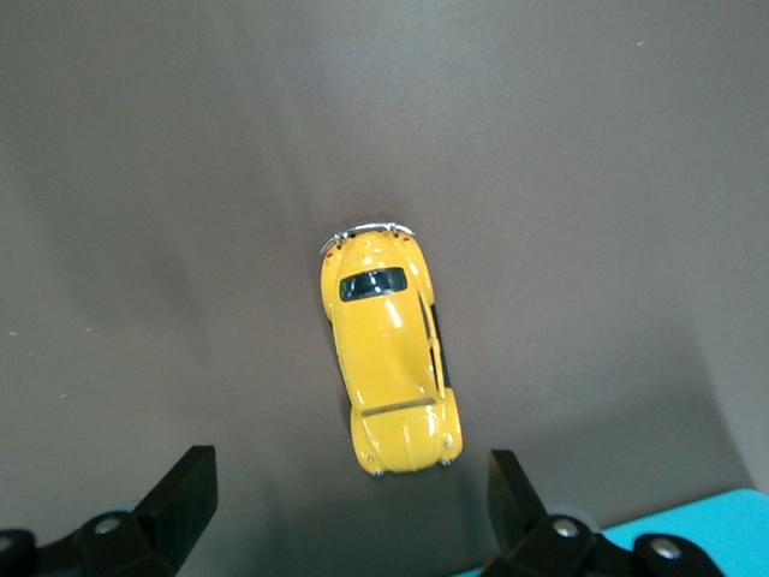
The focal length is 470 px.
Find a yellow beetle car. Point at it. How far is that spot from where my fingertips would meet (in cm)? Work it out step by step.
Where the fingertips would meet: pixel (356, 459), depth ≈ 16.4 cm
Yellow beetle car: pixel (375, 275), depth ≈ 18.4 cm
Forward = object depth - fingertip depth = 18.4 - 16.4 = 2.0 cm
Right of the fingertips ≈ 0.6 cm
Down from the fingertips ≈ -6.5 cm
Distance = sqrt(forward^2 + right^2 + down^2) = sqrt(2.0^2 + 0.6^2 + (-6.5)^2) = 6.8 cm
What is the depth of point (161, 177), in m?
0.208
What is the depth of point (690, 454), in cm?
21.5
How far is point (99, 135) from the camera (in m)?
0.207
